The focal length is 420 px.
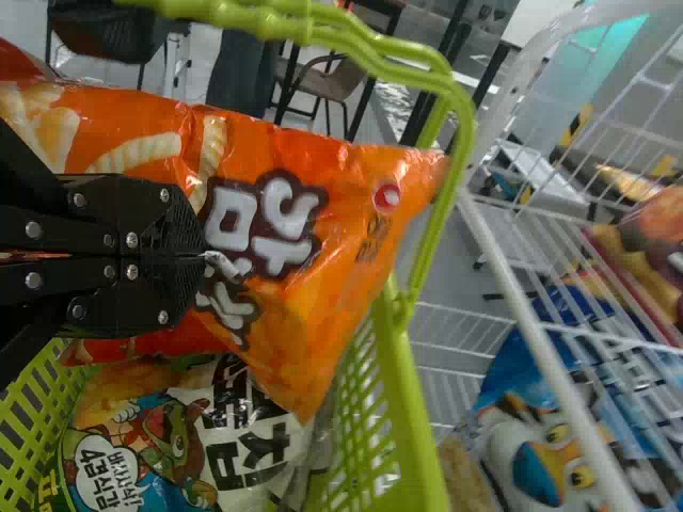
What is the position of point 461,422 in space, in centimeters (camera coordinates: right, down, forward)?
(13.2, 19.4, 47.8)

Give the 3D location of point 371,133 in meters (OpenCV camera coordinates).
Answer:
(0.191, -0.893, 3.132)

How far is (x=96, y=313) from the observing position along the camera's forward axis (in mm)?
119

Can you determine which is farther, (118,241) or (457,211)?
(457,211)

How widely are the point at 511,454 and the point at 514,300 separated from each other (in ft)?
0.657

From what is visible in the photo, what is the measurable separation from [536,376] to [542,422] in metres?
0.043

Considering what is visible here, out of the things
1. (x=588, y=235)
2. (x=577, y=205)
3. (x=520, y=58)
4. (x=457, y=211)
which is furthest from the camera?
(x=457, y=211)

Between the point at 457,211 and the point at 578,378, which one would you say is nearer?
the point at 578,378

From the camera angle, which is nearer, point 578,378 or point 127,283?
point 127,283

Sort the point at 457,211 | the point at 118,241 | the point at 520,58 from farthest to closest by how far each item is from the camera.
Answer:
the point at 457,211, the point at 520,58, the point at 118,241

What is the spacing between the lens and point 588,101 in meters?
2.063

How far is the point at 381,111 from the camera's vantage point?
11.783ft

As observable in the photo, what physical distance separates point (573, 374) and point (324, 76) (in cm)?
208.8

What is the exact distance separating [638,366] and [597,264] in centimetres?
10.1

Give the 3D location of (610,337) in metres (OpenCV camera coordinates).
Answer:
(0.232, 0.074, 0.366)

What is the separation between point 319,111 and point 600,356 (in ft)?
9.249

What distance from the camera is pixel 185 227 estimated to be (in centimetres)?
15.7

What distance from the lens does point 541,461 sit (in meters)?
0.377

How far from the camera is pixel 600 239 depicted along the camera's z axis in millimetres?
407

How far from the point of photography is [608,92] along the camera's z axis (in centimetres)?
195.7

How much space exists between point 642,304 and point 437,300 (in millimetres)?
1465

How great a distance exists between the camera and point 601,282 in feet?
1.318

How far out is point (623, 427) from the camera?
1.124 ft
